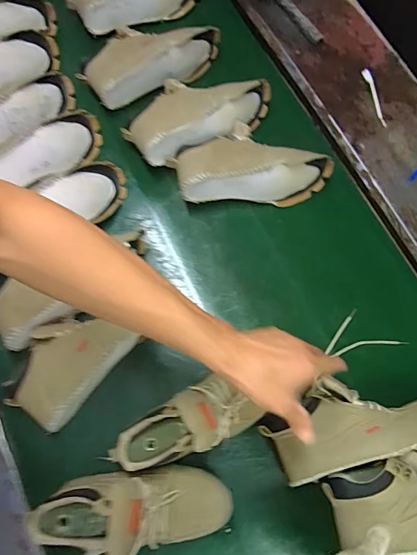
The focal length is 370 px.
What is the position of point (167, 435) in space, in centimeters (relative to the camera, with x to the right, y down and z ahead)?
(-5.9, 22.9, 53.5)

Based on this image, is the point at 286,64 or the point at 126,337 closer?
the point at 126,337

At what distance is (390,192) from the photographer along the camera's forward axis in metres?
0.713

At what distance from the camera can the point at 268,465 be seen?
2.035 feet

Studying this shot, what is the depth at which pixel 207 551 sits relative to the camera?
598mm

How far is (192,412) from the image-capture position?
537 mm

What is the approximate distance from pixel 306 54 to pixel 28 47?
601mm

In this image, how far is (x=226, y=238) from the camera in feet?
2.420

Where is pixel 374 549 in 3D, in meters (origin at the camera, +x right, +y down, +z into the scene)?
(0.208, 0.341, 0.463)

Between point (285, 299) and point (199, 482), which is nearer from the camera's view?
point (199, 482)

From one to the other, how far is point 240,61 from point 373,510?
3.071ft

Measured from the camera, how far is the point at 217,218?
2.451 feet

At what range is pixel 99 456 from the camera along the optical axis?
0.623 metres

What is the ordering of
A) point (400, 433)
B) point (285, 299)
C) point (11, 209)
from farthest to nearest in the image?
point (285, 299)
point (400, 433)
point (11, 209)

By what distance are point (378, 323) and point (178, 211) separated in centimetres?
44.0

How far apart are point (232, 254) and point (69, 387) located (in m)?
0.376

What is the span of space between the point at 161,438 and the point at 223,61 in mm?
824

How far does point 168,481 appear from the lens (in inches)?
22.41

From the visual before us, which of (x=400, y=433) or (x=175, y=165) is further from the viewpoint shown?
(x=175, y=165)

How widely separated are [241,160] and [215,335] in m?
0.420

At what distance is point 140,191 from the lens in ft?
2.543

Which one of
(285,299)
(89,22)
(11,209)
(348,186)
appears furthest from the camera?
(89,22)

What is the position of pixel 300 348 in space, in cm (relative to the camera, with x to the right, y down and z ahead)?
(10.6, 8.1, 42.4)
